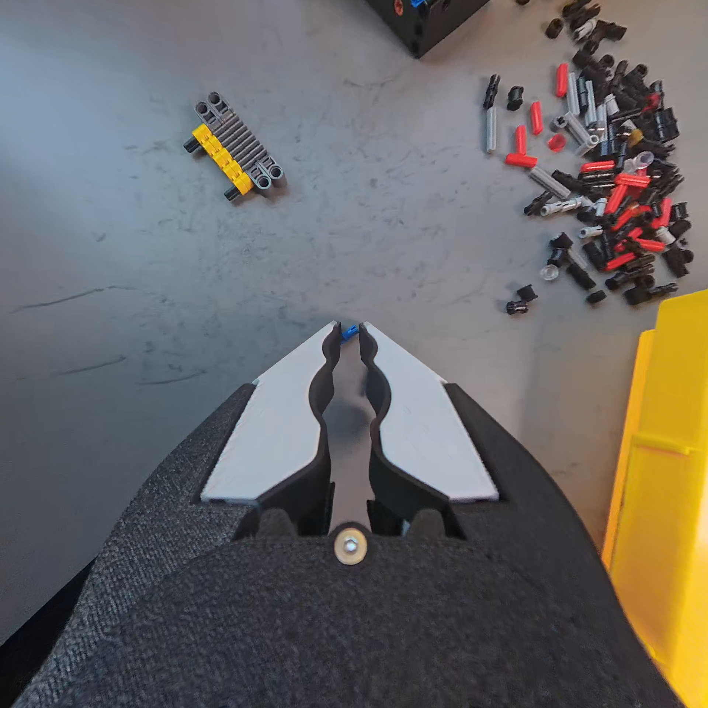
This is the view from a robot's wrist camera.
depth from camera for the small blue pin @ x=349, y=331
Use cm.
15.5 cm

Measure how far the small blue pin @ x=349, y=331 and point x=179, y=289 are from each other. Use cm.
9.1 cm

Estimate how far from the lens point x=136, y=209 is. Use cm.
15.5 cm

